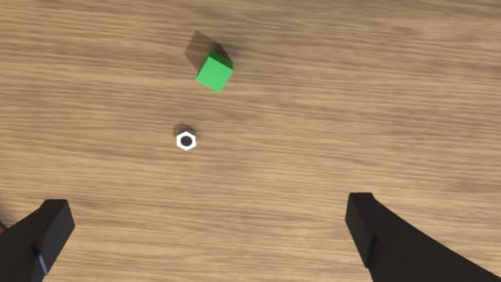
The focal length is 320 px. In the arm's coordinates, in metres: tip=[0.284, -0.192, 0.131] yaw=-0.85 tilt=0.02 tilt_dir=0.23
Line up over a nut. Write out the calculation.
Nut: pixel (183, 143)
Spot straight below the gripper: (218, 90)
Error right in the picture ~ -0.027 m
Error up in the picture ~ -0.038 m
Picture right, in the arm's axes = (cos(yaw), sin(yaw)) = (cos(-0.85), sin(-0.85)) = (0.660, -0.751)
Picture up, in the arm's axes = (-sin(yaw), cos(yaw)) = (0.751, 0.660)
Move = error right * picture right + error up * picture up = -0.027 * (0.660, -0.751) + (-0.038) * (0.751, 0.660) = (-0.046, -0.005) m
Goal = tip + move = (0.284, -0.192) + (-0.046, -0.005) = (0.238, -0.197) m
Length of the move = sqrt((-0.046)**2 + (-0.005)**2) = 0.046 m
Lined up before moving (within 0.02 m)? 0.046 >= 0.02, so no
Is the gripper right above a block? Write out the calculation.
Block: pixel (215, 71)
Spot straight below the gripper: (218, 90)
Error right in the picture ~ -0.001 m
Error up in the picture ~ 0.019 m
Picture right, in the arm's axes = (cos(yaw), sin(yaw)) = (cos(-0.85), sin(-0.85)) = (0.660, -0.751)
Picture up, in the arm's axes = (-sin(yaw), cos(yaw)) = (0.751, 0.660)
Move = error right * picture right + error up * picture up = -0.001 * (0.660, -0.751) + 0.019 * (0.751, 0.660) = (0.014, 0.013) m
Goal = tip + move = (0.284, -0.192) + (0.014, 0.013) = (0.298, -0.179) m
Length of the move = sqrt(0.014**2 + 0.013**2) = 0.019 m
Lined up (within 0.02 m)? 0.019 < 0.02, so yes
